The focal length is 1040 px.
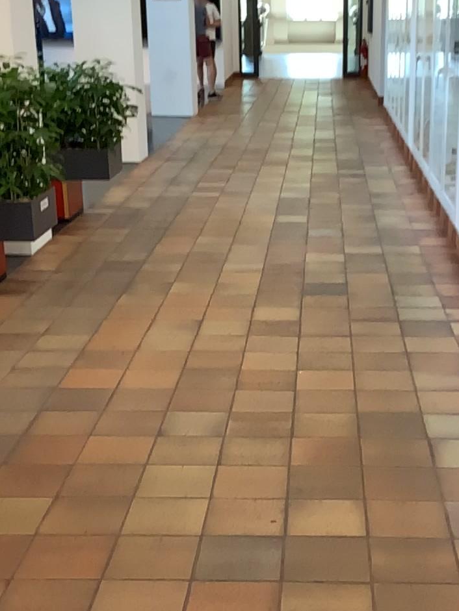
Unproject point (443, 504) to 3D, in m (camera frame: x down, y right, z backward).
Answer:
(0.64, 0.68, -3.30)

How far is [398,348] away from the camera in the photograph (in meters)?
4.66

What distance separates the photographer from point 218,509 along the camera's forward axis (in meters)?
3.32

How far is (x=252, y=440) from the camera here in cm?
381

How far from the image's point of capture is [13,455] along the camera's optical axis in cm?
373

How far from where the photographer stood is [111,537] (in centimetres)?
315

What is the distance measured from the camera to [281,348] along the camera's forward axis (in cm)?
471

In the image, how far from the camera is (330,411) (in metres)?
4.05

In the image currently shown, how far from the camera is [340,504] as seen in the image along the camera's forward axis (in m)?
3.33

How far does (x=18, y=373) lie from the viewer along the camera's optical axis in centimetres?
451
